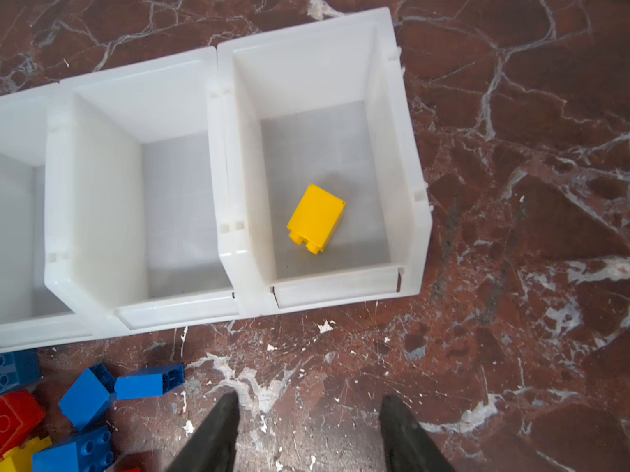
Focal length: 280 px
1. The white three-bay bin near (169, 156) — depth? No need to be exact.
I'd say 27 centimeters.
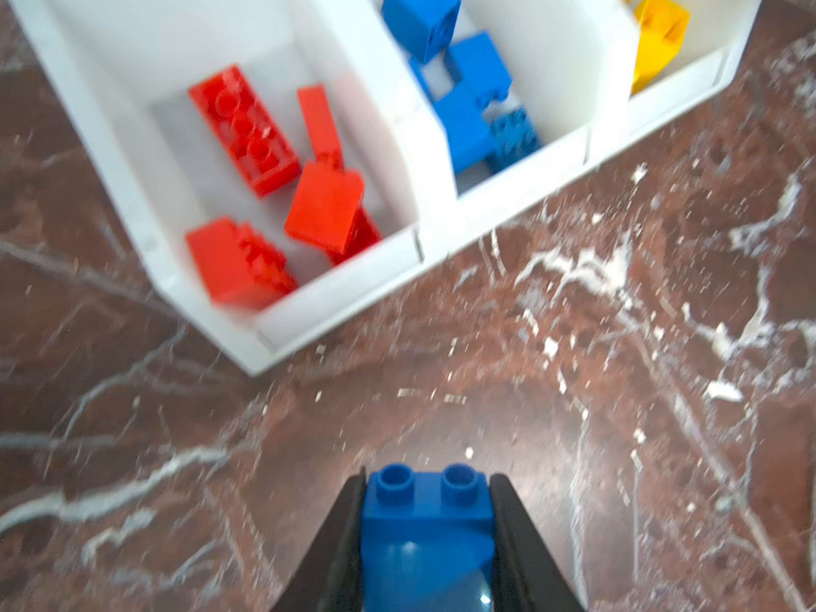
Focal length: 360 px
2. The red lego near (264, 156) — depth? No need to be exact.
I'd say 21 centimeters.
